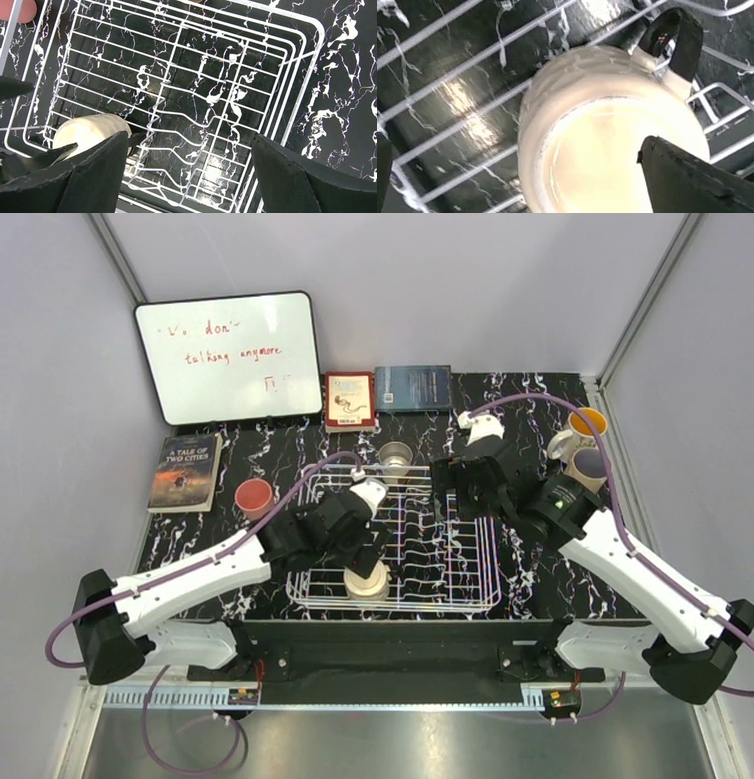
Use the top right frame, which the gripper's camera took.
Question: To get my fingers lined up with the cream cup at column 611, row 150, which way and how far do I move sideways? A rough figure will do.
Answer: 38 mm right

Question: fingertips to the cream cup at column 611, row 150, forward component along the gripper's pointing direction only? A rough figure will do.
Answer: 15 mm

